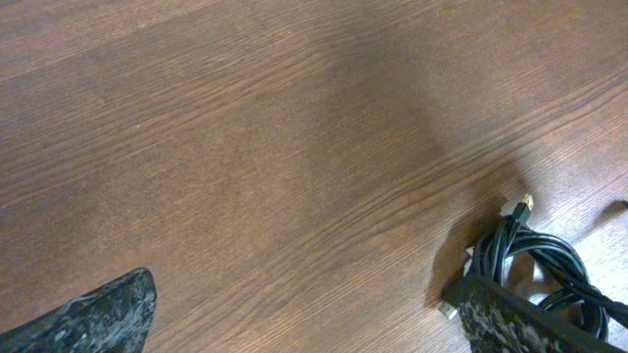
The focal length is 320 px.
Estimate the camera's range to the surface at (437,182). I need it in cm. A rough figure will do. It's 30 centimeters away.
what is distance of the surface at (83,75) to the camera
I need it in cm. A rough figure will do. 28 centimeters from the camera.
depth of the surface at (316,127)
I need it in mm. Close to 295 millimeters.
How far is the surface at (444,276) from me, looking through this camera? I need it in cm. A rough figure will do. It's about 28 centimeters away.
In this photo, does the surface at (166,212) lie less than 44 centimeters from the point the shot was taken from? Yes.
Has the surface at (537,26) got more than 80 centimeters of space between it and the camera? No.
